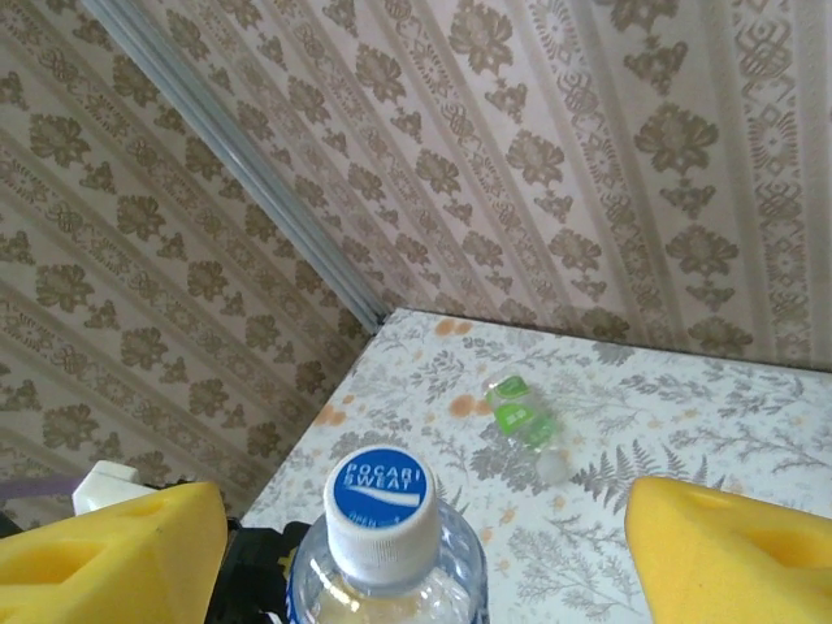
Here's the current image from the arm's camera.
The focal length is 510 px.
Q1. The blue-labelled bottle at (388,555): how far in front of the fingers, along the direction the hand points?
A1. It's 19 millimetres.

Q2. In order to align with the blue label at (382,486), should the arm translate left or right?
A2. From what I can see, left.

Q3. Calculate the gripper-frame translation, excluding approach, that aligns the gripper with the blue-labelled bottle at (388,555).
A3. Correction is 9 millimetres to the left and 37 millimetres down.

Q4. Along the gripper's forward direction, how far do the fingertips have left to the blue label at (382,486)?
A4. 27 millimetres in the pointing direction.

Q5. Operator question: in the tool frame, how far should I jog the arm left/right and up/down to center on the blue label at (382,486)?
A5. The in-plane displacement from the gripper axis to the blue label at (382,486) amounts to 10 millimetres to the left and 21 millimetres down.

